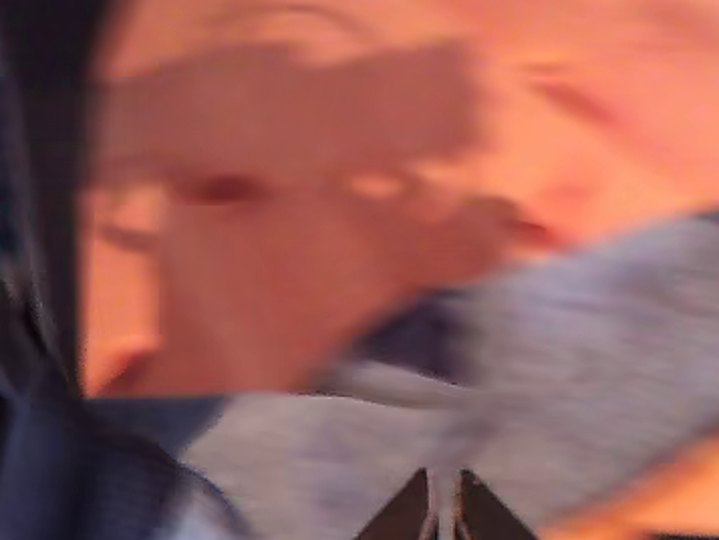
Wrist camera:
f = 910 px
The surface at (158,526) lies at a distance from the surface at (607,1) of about 27.6 cm.
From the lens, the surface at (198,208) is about 35.5 cm away.
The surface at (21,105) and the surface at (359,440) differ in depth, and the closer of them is the surface at (21,105).
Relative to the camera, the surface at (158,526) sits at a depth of 18.1 cm.
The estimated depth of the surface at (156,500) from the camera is 18.1 cm.
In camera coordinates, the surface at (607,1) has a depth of 36.2 cm.
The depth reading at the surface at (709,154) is 28.9 cm.
